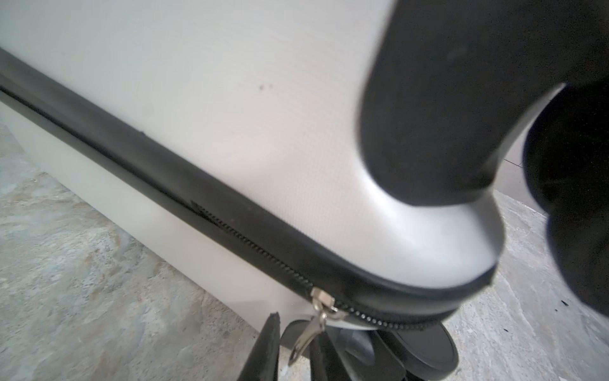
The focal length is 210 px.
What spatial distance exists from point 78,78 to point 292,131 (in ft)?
0.29

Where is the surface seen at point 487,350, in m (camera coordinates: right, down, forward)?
(0.178, 0.128, 0.195)

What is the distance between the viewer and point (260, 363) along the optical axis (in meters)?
0.06

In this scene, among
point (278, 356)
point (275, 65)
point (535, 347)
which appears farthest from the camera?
point (535, 347)

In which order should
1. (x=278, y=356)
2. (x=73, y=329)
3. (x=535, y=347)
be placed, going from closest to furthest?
(x=278, y=356), (x=73, y=329), (x=535, y=347)

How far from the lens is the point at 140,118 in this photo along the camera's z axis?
0.07 m

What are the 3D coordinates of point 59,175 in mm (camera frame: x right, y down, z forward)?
(-204, -22, 185)

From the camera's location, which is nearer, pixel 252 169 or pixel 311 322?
pixel 252 169

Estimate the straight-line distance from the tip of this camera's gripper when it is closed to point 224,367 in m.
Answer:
0.08

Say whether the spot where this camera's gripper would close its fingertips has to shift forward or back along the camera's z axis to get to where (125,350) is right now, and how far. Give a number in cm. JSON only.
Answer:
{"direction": "forward", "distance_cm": 4.1}

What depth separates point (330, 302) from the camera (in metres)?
0.07

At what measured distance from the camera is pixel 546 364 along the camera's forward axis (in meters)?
0.20

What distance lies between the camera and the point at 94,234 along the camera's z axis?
18.5cm

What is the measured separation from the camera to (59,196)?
0.20 m

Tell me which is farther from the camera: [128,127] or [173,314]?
[173,314]

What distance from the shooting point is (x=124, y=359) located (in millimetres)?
132

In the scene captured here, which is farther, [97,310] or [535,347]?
[535,347]

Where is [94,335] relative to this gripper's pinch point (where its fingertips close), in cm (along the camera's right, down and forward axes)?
(-12.8, 2.9, 4.3)

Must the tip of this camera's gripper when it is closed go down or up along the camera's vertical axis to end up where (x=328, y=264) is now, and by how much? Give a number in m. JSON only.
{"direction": "up", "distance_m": 0.033}

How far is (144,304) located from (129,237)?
0.07 m

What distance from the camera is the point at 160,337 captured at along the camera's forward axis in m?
0.14

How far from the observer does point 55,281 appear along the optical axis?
15.4 centimetres

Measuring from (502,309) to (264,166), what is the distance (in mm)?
318

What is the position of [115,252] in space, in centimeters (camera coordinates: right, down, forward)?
(-14.9, 4.0, 17.8)

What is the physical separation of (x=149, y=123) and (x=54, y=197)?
0.734 ft

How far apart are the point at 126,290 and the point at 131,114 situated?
0.14 metres

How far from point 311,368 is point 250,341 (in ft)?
0.33
